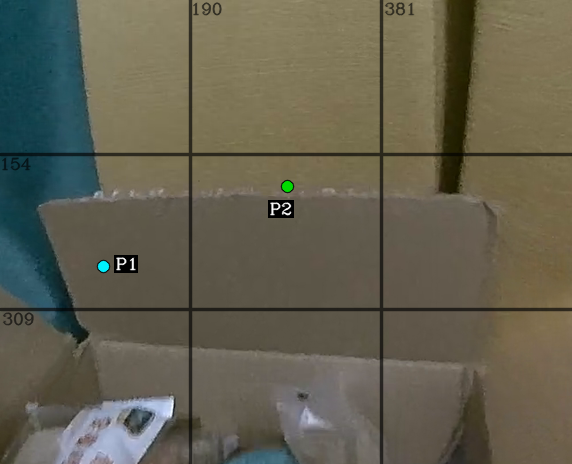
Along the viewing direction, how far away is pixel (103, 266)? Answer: 32.7 centimeters
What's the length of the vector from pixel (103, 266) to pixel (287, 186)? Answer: 12.9 centimeters
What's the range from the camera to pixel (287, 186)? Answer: 28.4 centimeters
